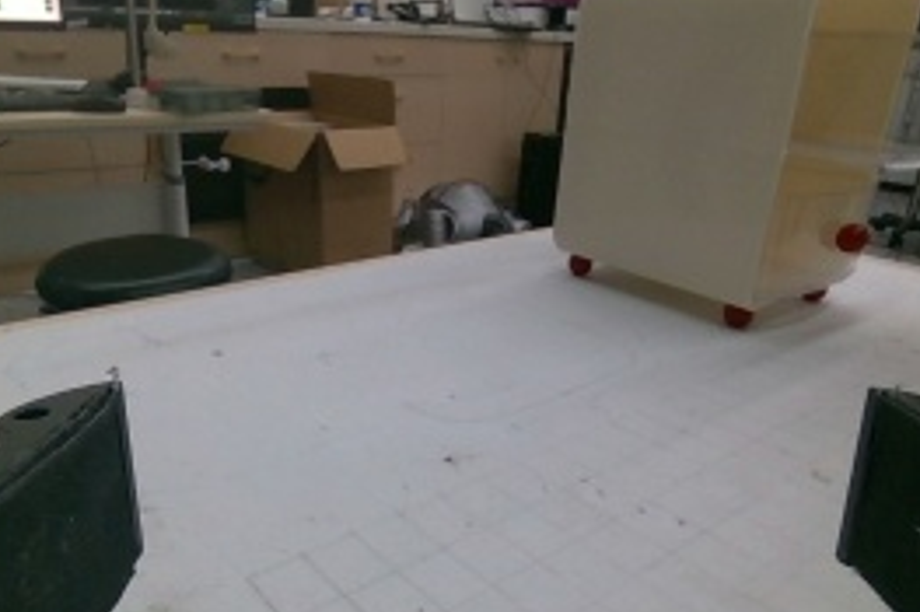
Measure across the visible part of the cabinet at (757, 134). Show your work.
Actual size ≈ 18.4 cm
Edge pixels: (569, 113), (882, 149)
Size in pixels = √((882 − 569)² + (149 − 113)²) = 315 px
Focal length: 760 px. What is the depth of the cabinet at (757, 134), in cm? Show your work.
Depth = focal length × actual size / size in pixels = 760 × 18.4 / 315 = 44.4 cm
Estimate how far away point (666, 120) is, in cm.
44.5
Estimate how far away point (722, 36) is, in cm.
40.8
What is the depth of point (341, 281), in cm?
52.9
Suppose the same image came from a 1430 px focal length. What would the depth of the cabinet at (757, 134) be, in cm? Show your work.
Depth = focal length × actual size / size in pixels = 1430 × 18.4 / 315 = 83.5 cm
